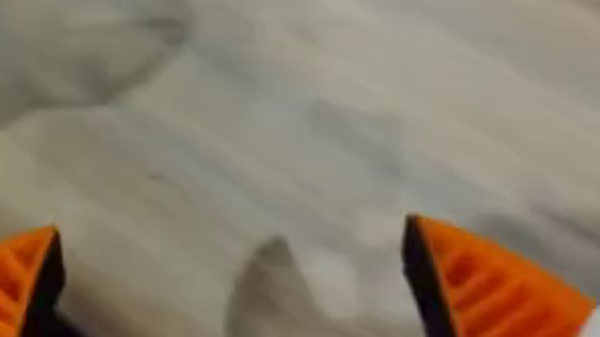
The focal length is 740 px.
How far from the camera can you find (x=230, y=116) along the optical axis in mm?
398

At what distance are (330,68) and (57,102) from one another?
0.16 m

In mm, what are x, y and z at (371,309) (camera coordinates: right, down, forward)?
(35, 71, 379)

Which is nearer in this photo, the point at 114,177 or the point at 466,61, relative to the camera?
the point at 466,61

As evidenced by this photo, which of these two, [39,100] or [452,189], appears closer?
[452,189]

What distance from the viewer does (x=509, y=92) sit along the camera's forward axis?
0.37 m

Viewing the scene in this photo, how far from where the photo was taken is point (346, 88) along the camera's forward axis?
386 mm

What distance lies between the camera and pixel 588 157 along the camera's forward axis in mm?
363

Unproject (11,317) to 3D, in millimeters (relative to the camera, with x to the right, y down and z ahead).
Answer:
(-59, 31, 145)

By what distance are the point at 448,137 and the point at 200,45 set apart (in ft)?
0.46

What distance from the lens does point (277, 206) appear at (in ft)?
1.28

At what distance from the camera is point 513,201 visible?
0.37 metres

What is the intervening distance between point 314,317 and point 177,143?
0.12 metres

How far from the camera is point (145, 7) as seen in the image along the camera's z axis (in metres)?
0.41

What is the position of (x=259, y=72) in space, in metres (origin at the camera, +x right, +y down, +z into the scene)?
(-0.022, -0.051, 0.396)

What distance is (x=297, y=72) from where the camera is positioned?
39.1 cm

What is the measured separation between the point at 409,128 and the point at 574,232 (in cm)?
9.0

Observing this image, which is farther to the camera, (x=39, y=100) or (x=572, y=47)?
(x=39, y=100)

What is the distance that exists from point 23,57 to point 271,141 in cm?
15.8

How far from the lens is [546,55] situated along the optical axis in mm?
369

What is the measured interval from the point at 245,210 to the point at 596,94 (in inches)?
6.98
